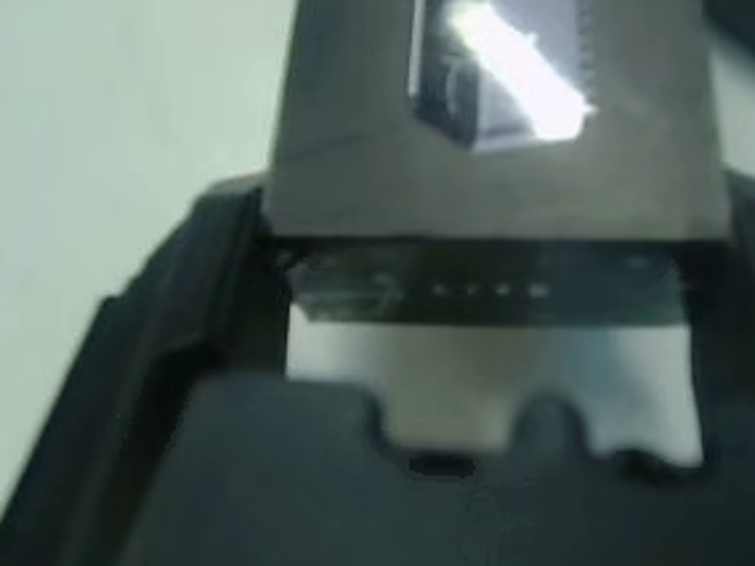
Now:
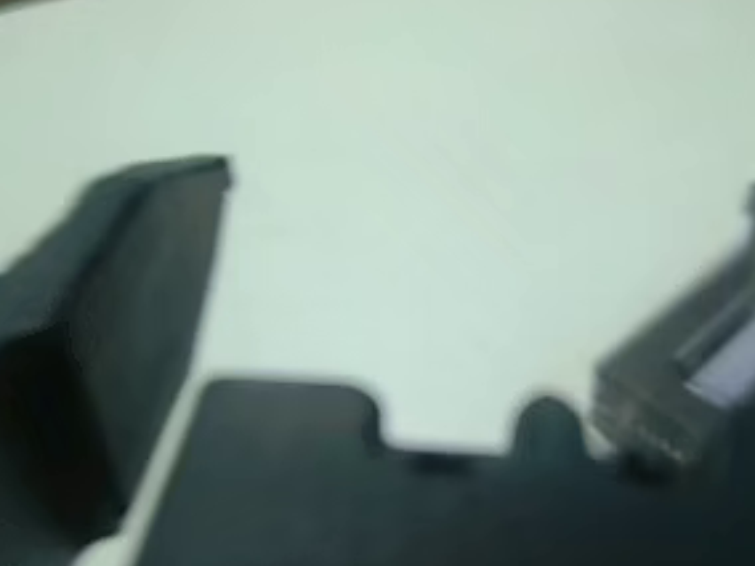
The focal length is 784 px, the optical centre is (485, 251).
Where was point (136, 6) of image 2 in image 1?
out of view
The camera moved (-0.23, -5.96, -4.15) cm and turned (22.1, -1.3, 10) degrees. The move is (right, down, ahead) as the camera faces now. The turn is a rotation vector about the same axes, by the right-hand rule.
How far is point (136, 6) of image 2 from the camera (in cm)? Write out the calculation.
Same point in image 1: out of view, so can't triangulate
Depth by eye ≈ 57.6 cm
